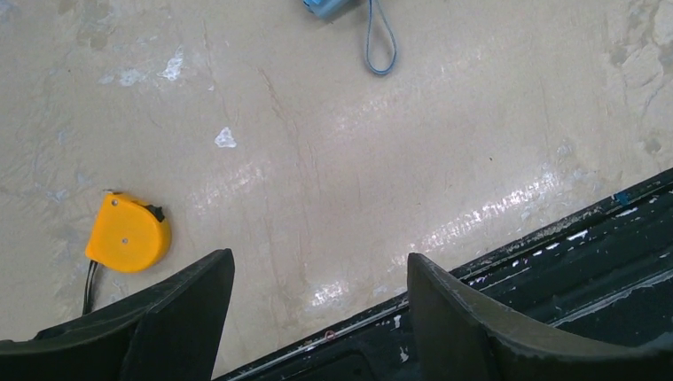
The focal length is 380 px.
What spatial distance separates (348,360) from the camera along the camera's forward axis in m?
0.324

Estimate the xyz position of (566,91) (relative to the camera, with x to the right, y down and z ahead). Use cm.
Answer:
(19.0, -8.2, 31.3)

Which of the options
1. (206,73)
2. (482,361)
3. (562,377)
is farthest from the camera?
(206,73)

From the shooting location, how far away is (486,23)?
0.308 metres

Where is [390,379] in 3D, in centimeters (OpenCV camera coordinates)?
(4.7, 16.3, 32.5)

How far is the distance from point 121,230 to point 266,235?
11.1 centimetres

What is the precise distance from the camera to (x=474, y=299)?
9.4 cm

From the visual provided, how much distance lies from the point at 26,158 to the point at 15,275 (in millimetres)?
99

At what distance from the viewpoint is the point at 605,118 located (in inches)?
12.42

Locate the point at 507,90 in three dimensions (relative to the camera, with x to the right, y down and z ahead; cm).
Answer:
(14.0, -8.2, 31.3)

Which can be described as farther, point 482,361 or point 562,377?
point 482,361

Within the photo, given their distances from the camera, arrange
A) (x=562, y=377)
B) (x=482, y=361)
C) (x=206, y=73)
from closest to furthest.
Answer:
(x=562, y=377), (x=482, y=361), (x=206, y=73)

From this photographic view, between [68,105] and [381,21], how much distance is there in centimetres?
26.2

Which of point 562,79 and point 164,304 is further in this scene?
point 562,79

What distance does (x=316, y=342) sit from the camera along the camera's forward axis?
0.326 meters

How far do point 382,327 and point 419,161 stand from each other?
0.144 meters

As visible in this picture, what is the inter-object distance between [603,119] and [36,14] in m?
0.468

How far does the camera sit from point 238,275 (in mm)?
322

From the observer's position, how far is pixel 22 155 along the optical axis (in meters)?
0.312

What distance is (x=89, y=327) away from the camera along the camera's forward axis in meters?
0.075

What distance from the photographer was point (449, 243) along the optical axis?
1.056 feet

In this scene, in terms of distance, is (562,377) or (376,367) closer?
(562,377)

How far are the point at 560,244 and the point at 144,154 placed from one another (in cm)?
35.5
